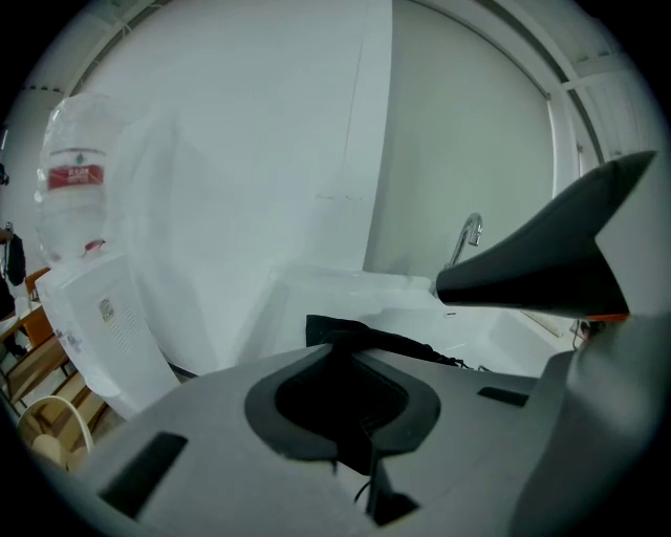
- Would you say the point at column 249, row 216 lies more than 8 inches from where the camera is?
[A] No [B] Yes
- B
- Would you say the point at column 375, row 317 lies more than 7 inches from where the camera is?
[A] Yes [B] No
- A
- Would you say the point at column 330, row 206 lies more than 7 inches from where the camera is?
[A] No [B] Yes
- B
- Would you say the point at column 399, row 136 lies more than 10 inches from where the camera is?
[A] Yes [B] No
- A
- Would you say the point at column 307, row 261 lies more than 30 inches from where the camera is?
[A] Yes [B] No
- B
